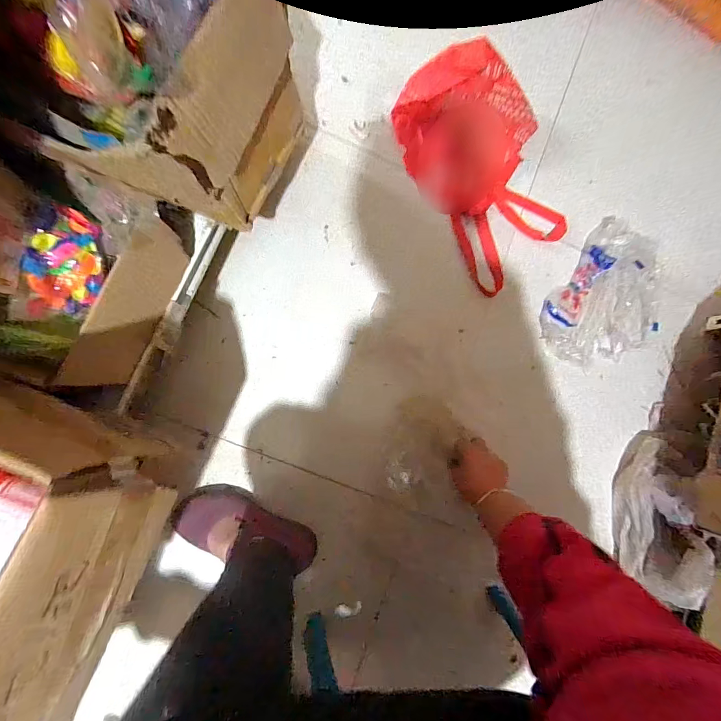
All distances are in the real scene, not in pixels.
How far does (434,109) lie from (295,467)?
0.695m

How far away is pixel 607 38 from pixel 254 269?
1.096 meters

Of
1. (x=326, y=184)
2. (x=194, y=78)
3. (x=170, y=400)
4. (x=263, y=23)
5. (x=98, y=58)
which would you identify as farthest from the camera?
(x=326, y=184)

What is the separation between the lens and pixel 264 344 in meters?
0.668

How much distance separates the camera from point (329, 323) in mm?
695

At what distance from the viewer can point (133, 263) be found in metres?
0.431

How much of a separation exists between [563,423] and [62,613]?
0.783 meters

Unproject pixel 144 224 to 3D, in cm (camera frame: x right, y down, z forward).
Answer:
(-24.2, -15.3, 42.2)

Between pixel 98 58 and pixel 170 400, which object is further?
pixel 170 400

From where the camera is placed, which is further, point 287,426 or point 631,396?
point 631,396

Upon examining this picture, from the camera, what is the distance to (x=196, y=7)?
35.2 cm

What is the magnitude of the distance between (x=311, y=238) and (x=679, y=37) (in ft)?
3.264

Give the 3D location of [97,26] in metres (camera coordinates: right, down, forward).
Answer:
(-0.202, -0.257, 0.289)

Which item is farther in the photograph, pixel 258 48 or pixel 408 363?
pixel 408 363

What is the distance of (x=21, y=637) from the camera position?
10.51 inches

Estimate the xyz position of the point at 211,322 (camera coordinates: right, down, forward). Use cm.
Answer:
(-26.2, -6.7, 66.1)

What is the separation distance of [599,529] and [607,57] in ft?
3.797

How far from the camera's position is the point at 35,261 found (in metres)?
0.368

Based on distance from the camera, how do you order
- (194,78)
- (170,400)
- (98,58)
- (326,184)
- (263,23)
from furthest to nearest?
(326,184)
(170,400)
(263,23)
(194,78)
(98,58)

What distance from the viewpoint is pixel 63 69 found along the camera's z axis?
299 mm

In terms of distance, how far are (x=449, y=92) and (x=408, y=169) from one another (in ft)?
0.512

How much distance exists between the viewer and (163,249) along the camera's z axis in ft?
1.516

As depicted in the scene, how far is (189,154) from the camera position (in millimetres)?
372
